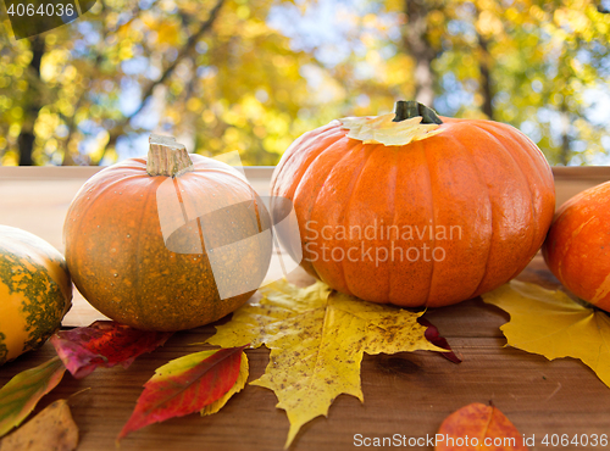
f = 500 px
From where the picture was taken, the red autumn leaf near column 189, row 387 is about 309 millimetres away.
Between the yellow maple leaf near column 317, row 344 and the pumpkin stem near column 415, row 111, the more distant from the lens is the pumpkin stem.
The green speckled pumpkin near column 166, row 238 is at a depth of 345 millimetres.
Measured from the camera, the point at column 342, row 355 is 349 millimetres away.
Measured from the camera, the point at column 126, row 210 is 349 millimetres away.
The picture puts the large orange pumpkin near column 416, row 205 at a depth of 371 millimetres.
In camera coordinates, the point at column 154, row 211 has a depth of 349 millimetres.
